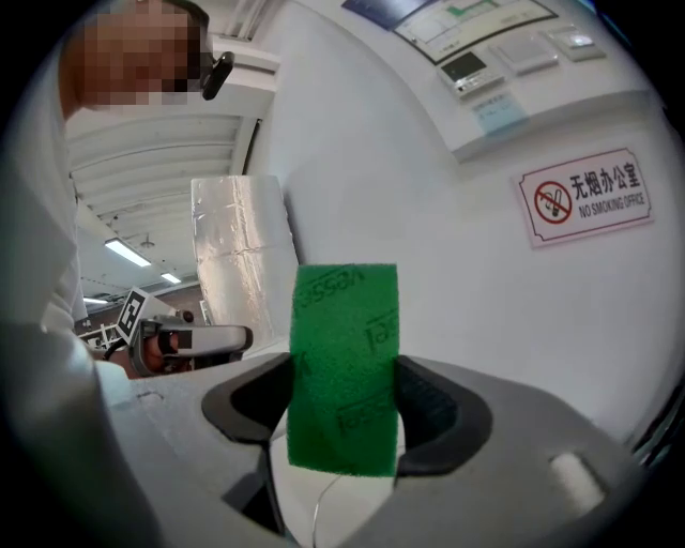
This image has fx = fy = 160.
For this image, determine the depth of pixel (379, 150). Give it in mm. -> About 333 millimetres
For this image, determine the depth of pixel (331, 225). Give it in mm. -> About 516 millimetres
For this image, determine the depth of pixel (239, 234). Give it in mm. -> About 532 millimetres
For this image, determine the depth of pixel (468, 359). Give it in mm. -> About 271 millimetres
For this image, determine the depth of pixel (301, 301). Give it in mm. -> About 100 millimetres
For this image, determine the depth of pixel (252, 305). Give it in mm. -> About 520 millimetres
